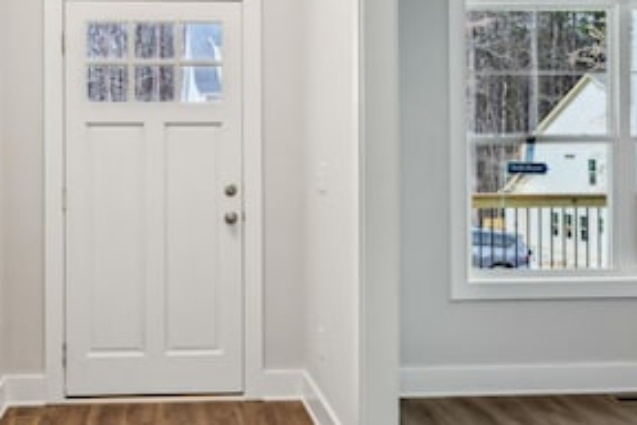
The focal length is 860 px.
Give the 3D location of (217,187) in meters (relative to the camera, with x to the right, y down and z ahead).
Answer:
(-0.52, -0.13, 4.33)

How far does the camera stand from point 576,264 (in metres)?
4.61

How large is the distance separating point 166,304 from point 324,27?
5.27ft

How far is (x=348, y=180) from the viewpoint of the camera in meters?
3.32

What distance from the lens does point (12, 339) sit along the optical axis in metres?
4.22

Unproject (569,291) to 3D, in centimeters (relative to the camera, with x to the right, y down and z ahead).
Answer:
(127, 39, 454)

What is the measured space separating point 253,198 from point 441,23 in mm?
1301

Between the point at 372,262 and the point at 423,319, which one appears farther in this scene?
the point at 423,319

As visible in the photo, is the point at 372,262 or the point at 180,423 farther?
the point at 180,423

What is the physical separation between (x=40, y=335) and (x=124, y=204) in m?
0.78

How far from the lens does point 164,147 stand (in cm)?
428

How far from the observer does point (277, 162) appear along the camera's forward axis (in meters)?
4.38

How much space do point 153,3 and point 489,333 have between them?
240cm

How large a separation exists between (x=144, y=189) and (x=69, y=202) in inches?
15.0

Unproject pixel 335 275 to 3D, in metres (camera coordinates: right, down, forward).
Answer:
(0.06, 0.26, 3.60)

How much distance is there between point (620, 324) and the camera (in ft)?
15.1

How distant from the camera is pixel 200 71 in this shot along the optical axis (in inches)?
169

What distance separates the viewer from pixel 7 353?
4198 millimetres

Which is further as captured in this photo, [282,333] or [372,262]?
[282,333]

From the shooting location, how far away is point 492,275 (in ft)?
14.9

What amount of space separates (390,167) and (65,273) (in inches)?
77.0
